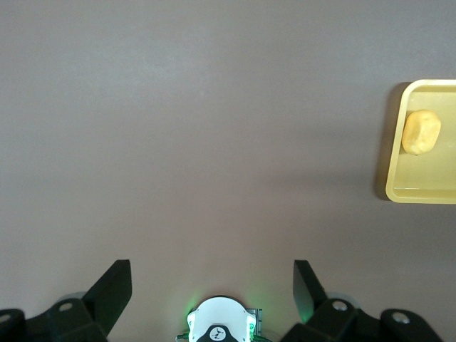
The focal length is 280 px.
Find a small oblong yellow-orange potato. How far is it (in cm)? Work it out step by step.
Location: (422, 130)
Edge pixels: (414, 154), (427, 110)
Size in the image = sqrt((427 - 414)**2 + (154 - 110)**2) = 46 px
Actual size ~ 9.1 cm
Distance = focal length * actual size / size in the image = 280 * 9.1 / 46 = 55.4 cm
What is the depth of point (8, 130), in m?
0.645
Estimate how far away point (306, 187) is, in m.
0.638
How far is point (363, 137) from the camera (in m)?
0.600
